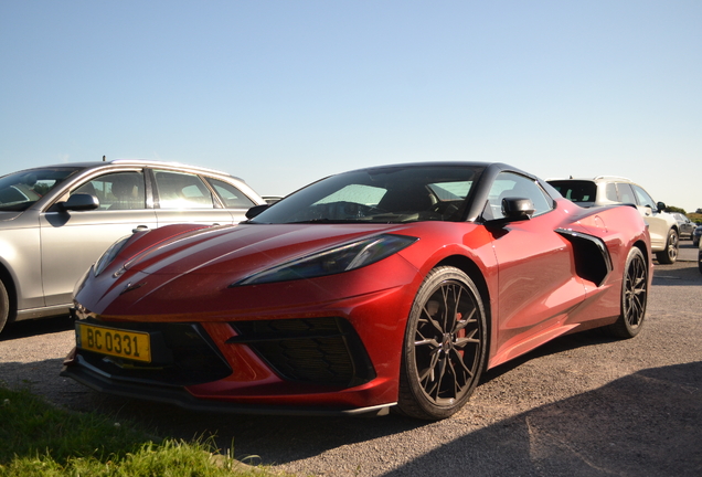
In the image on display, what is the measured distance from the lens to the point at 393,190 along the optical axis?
3.87 meters

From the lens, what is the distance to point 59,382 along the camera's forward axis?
3.55m

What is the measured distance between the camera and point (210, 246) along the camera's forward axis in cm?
314

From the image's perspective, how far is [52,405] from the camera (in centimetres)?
289

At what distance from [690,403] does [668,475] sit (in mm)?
1021

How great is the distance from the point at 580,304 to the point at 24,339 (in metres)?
4.10

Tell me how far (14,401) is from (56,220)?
8.13 ft

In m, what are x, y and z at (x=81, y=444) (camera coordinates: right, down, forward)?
(-1.00, 0.76, 2.36)

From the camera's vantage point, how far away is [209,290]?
8.63 ft

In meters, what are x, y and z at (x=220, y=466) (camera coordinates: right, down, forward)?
(-0.46, 0.81, 2.26)

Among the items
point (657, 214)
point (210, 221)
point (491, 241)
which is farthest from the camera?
point (657, 214)

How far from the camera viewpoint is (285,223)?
367 centimetres

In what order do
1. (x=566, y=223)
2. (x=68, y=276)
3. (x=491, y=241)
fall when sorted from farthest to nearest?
1. (x=68, y=276)
2. (x=566, y=223)
3. (x=491, y=241)

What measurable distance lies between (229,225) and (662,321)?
400 centimetres

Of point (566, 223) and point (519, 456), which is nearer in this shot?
point (519, 456)

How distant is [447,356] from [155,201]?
376 centimetres

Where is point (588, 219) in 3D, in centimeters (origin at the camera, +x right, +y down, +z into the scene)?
(167, -14, 447)

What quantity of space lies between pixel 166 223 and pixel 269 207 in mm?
1868

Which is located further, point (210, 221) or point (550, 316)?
point (210, 221)

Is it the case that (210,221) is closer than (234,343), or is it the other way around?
(234,343)

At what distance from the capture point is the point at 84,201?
5.07 m

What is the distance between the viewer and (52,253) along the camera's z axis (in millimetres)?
4957

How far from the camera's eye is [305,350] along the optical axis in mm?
2553
